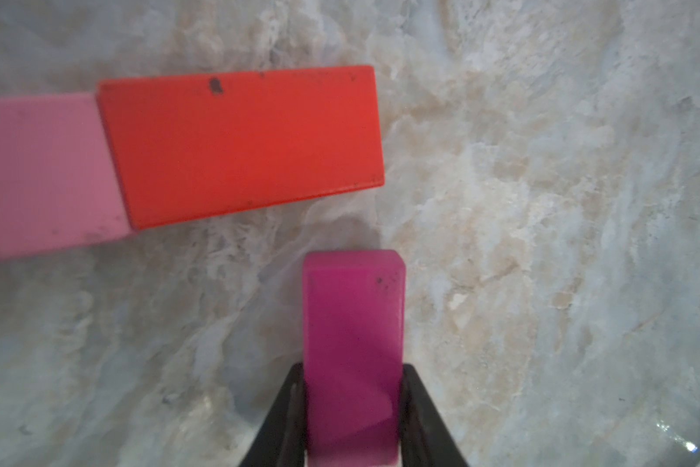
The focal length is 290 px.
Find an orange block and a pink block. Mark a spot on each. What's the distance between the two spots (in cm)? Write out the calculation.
Orange block: at (224, 143), depth ~ 6.8 cm
Pink block: at (355, 284), depth ~ 8.2 cm
Difference in the image plane ~ 4.5 cm
Depth difference = 8.2 - 6.8 = 1.4 cm
Distance = sqrt(difference in the image plane**2 + depth difference**2) = sqrt(4.5**2 + 1.4**2) = 4.7 cm
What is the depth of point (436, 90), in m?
0.100
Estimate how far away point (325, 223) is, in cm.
9.4
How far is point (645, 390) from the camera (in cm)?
16.6
